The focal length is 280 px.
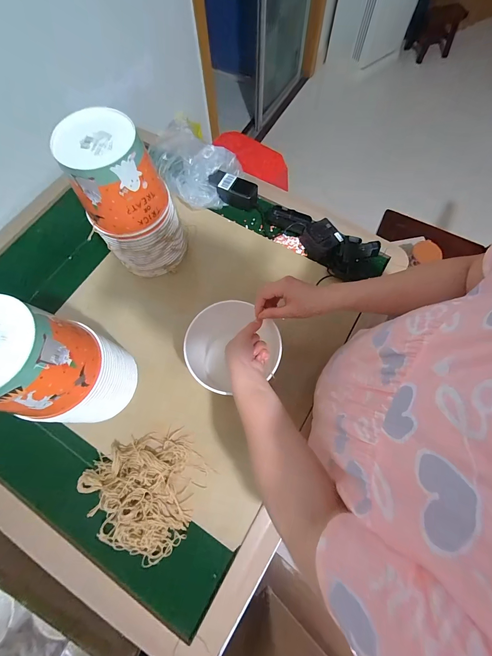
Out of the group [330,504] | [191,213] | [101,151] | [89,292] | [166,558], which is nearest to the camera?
[330,504]

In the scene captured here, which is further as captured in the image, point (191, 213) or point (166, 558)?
point (191, 213)

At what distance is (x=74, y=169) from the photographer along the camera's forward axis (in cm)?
40.5

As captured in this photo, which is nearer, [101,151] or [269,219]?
[101,151]

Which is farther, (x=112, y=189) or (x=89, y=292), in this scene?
(x=89, y=292)

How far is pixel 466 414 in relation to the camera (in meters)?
0.201

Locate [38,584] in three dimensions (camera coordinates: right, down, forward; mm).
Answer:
(-418, 517, 556)

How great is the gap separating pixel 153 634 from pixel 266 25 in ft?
9.099

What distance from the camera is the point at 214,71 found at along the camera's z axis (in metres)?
2.013

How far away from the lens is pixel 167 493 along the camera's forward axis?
1.612ft

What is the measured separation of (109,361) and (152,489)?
0.251 meters

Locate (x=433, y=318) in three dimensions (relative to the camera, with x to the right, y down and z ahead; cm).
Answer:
(19.2, -1.0, 28.2)

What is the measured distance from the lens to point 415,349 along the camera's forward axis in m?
0.279

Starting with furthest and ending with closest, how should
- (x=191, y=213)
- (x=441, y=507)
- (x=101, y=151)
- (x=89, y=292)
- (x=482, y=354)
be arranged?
1. (x=191, y=213)
2. (x=89, y=292)
3. (x=101, y=151)
4. (x=482, y=354)
5. (x=441, y=507)

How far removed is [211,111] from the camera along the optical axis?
2.253m

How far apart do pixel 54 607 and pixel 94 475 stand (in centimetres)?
28.3

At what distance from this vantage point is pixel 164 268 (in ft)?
2.127

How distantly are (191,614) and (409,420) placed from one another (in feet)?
1.643

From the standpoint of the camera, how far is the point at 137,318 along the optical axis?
25.57 inches

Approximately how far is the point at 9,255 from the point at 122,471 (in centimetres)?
61.7

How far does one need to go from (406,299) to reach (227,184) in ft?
1.729

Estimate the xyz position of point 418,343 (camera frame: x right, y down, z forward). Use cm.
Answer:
(17.5, 1.5, 27.9)

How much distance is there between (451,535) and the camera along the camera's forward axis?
15.7 cm
